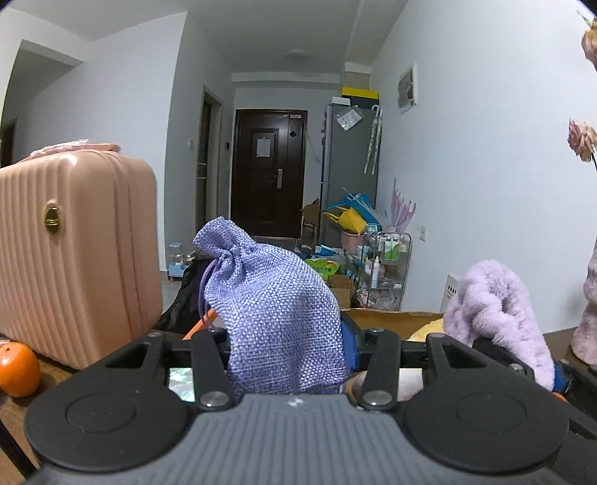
Query: Estimate, in the real 3D scene, the distance from the purple woven drawstring pouch at (x=276, y=291) to the pink ribbed suitcase at (x=75, y=254). Give it in inches. Leave out the unit.
Result: 7.4
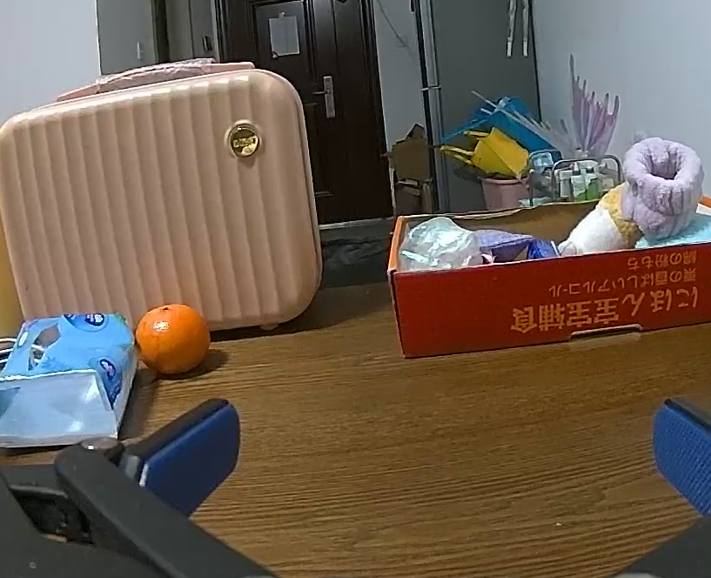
Query: Estimate, in the real 3D scene, the distance from the red cardboard box at (x=592, y=295) to the blue tissue pack at (x=57, y=391). Give it in inches. Leave out the unit.
Result: 15.7
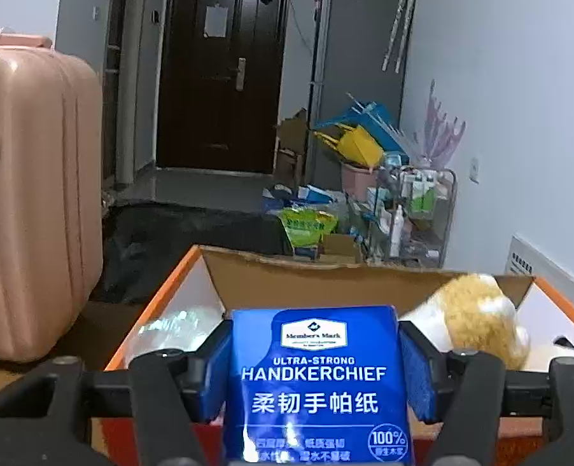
Query: Estimate, in the real 3D scene, the distance from the yellow-and-white plush toy at (x=475, y=319) to the blue handkerchief pack at (x=315, y=389). Give it in inches. Leave out the unit.
Result: 8.6
